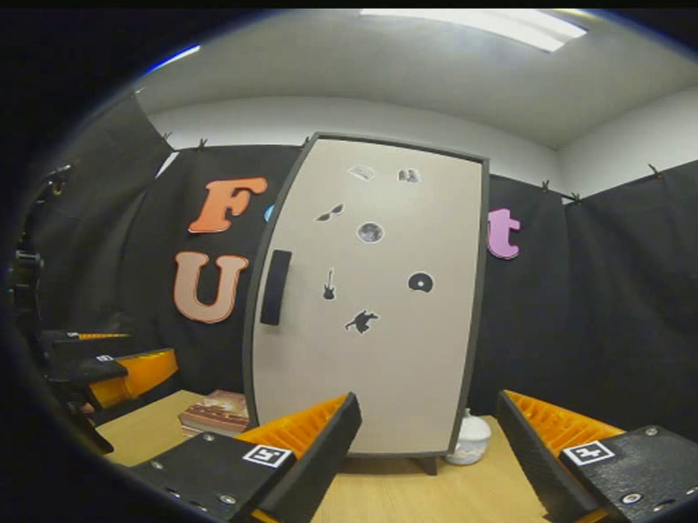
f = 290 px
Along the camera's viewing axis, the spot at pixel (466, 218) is 0.512 m out.
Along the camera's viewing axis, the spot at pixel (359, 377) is 0.430 m out.
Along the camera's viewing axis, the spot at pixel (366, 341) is 0.444 m out.
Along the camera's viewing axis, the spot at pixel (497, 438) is 0.598 m out.
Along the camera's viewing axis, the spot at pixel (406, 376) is 0.433 m out.
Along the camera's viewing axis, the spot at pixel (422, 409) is 0.422 m out.
